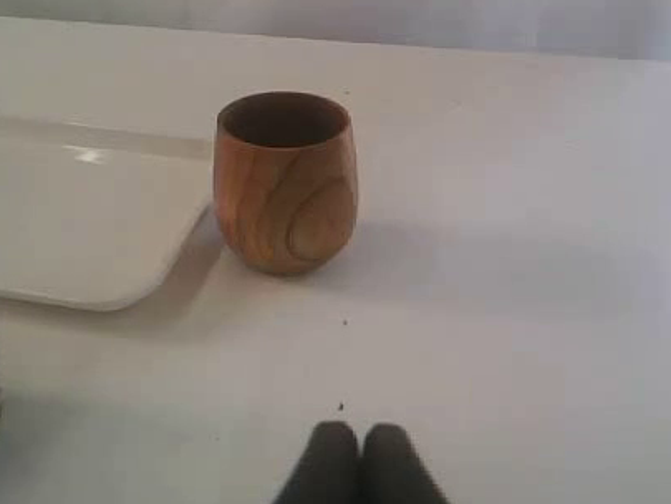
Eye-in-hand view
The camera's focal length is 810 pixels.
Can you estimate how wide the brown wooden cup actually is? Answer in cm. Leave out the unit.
7.3
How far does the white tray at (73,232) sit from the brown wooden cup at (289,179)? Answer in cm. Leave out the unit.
14.4
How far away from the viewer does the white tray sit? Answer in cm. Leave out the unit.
45.2
